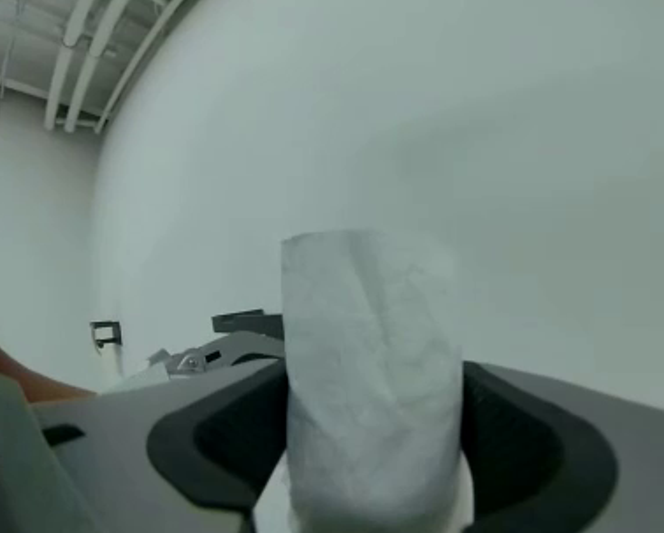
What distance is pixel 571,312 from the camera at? 7.7 in from the camera.
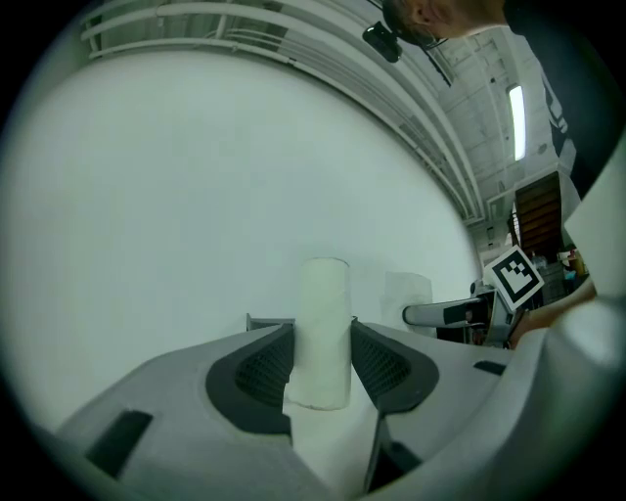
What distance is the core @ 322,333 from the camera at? 4.1 in from the camera.
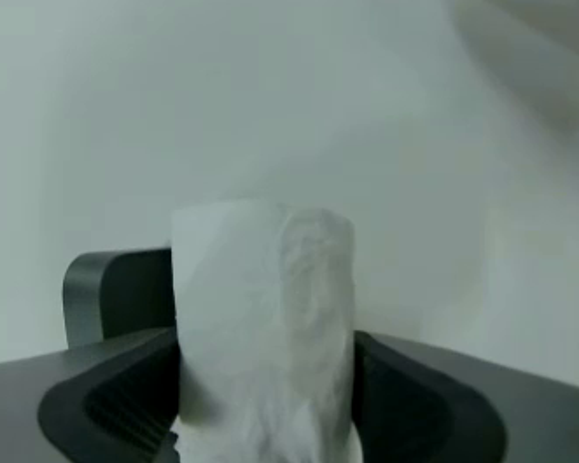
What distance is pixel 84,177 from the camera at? 7.6 in from the camera.
